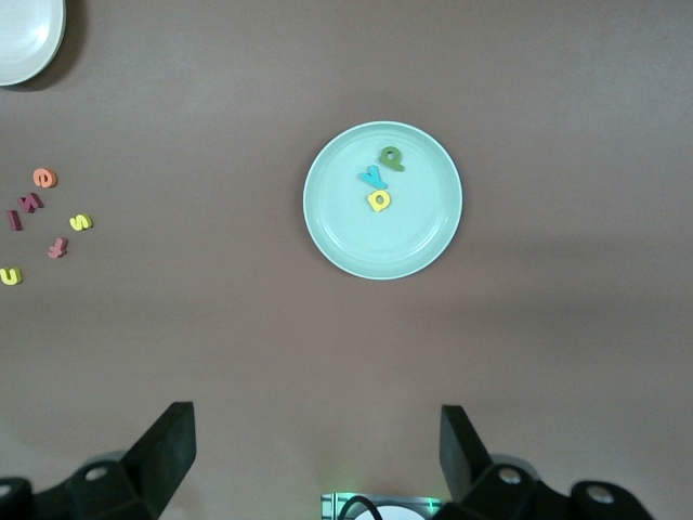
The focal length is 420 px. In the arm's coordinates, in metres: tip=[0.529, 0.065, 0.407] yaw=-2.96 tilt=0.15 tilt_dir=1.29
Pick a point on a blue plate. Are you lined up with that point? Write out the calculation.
Blue plate: pixel (371, 241)
Going straight down, the gripper lands at: (358, 230)
Offset right in the image ≈ 0.019 m
Offset up in the image ≈ -0.014 m
Image right, in the arm's axes = (cos(yaw), sin(yaw)) = (cos(-2.96), sin(-2.96)) = (-0.984, -0.181)
Image up, in the arm's axes = (-sin(yaw), cos(yaw)) = (0.181, -0.984)
Move = offset right × image right + offset up × image up = 0.019 × (-0.984, -0.181) + (-0.014) × (0.181, -0.984) = (-0.021, 0.010) m
Goal = tip + move = (0.529, 0.065) + (-0.021, 0.010) = (0.508, 0.075) m
Distance to move = √((-0.021)² + 0.010²) = 0.023 m
Lined up (within 0.02 m)? 0.023 ≥ 0.02, so no
